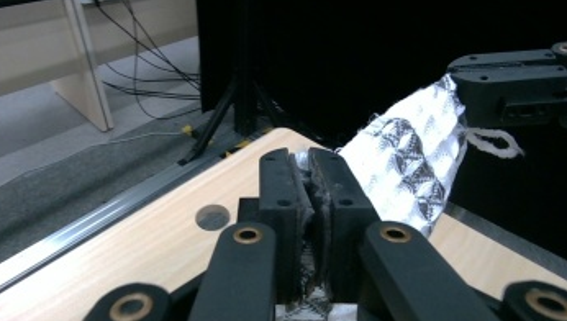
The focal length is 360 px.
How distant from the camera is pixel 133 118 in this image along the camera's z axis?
171.9cm

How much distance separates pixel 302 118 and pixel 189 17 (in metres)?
0.72

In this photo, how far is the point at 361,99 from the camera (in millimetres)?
1248

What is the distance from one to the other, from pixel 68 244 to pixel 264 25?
42.01 inches

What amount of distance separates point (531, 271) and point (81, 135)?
170.7 centimetres

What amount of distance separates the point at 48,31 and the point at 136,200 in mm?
715

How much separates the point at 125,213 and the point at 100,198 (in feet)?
0.46

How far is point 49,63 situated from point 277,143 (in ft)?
3.88

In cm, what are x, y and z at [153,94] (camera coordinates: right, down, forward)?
(-70.9, -36.1, 189.4)

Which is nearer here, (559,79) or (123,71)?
(559,79)

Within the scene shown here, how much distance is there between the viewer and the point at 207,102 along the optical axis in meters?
1.54

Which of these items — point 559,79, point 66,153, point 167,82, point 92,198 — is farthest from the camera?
point 167,82

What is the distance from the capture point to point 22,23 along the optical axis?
1201 millimetres

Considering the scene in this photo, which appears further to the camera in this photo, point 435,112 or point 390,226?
point 435,112

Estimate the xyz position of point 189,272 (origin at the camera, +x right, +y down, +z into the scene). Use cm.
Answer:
(-11.6, 13.8, 43.4)

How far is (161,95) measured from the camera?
1890mm

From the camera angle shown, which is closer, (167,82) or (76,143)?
(76,143)

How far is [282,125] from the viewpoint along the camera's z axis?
155.8 cm

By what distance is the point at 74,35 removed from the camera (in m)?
1.33

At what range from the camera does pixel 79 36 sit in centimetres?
133.1

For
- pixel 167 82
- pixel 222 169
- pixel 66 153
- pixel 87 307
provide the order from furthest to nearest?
pixel 167 82
pixel 66 153
pixel 222 169
pixel 87 307

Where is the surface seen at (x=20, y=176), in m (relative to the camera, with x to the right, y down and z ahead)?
(-1.055, 0.063, 1.373)

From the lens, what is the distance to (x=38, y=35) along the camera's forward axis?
49.42 inches
